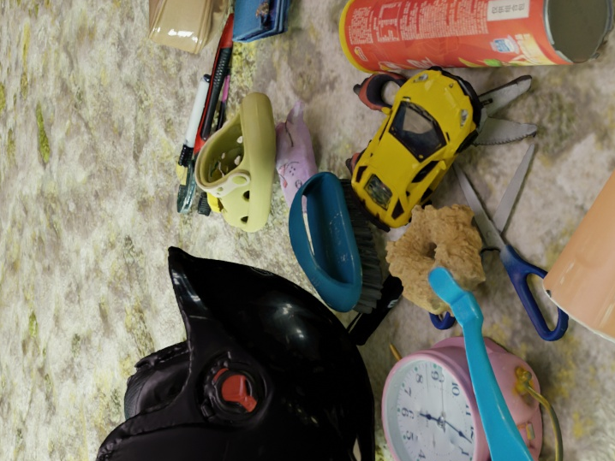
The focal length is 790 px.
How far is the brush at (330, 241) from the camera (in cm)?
69.8
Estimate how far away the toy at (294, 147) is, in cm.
78.8
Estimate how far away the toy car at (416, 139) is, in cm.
62.0
